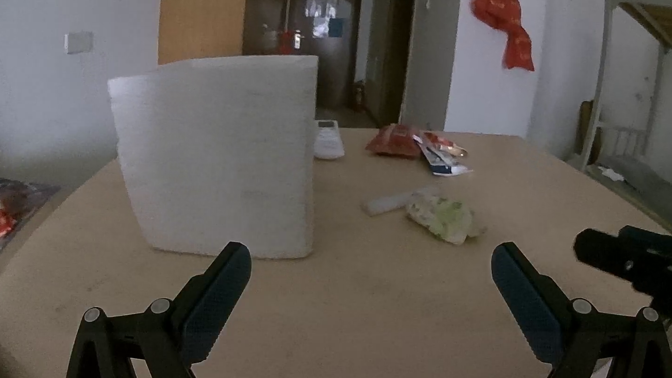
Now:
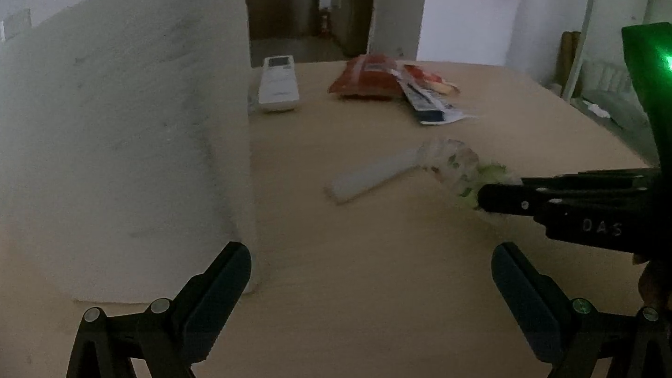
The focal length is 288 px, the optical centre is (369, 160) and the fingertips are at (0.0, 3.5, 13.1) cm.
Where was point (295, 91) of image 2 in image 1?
[340, 146]
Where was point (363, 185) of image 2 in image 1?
[387, 207]
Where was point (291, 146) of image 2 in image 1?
[336, 181]
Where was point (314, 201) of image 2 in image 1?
[350, 215]
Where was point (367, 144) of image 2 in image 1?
[392, 184]
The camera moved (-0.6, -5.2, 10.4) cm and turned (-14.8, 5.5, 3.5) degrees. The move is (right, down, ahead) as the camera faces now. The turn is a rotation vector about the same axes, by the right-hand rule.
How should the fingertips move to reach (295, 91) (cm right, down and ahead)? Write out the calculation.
Match in image 1: (340, 146)
Lens distortion: too large to triangulate
Estimated depth ~ 33.2 cm
Right of the camera ~ -8.9 cm
Down from the camera ~ -8.3 cm
From the fingertips = (right, down, depth) - fingertips = (-8.9, -8.3, 33.2) - (0.0, 3.5, 13.1) = (-8.9, -11.8, 20.1) cm
Between the fingers? no
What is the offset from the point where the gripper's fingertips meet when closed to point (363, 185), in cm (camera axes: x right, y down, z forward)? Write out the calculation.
Match in image 1: (387, 207)
Lens distortion: small
Corrected for the turn = (387, 207) rotated by (14.8, -5.5, -3.5) degrees = (360, 132)
Disparity in y = 132 - 185 = -53 px
Pixels from centre = 132 - 160 = -28 px
Depth = (focal length * move down - pixels from centre * move ahead) / disparity = (288 * (-5.2) - (-28) * 10.4) / (-53) = (-1497.6 - (-291.2)) / (-53) = -1206.4 / (-53) = 22.8 cm
Right of the camera = (x - centre x) * depth / focal length = (363 - 369) * 22.8 / 288 = -0.5 cm
Down from the camera = (y - centre y) * depth / focal length = (185 - 160) * 22.8 / 288 = 2.0 cm
From the fingertips = (right, down, depth) - fingertips = (-0.5, 2.0, 22.8) - (0.0, 3.5, 13.1) = (-0.5, -1.5, 9.7) cm
Between the fingers? no
